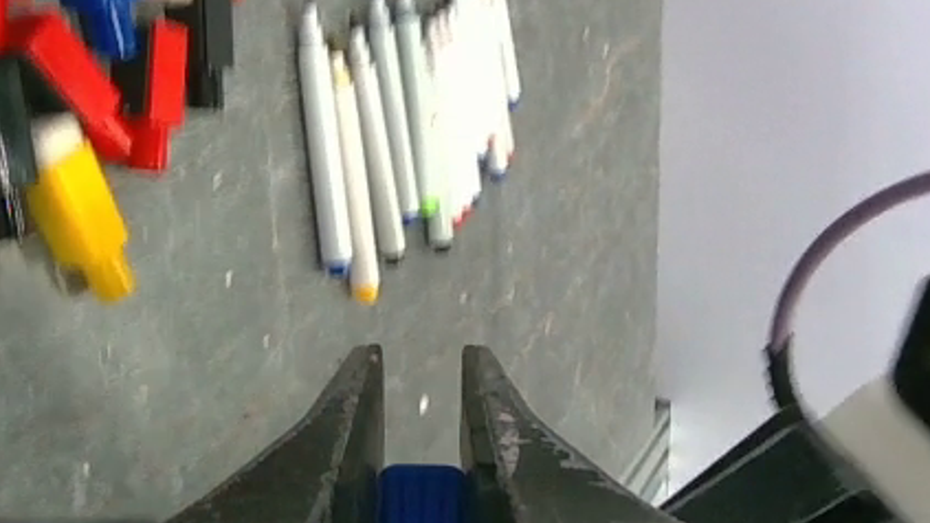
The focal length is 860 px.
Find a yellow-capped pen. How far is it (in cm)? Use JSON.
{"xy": [73, 207], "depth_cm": 17.4}
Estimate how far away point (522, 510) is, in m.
0.078
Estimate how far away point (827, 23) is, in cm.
71.8
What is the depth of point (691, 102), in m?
0.773
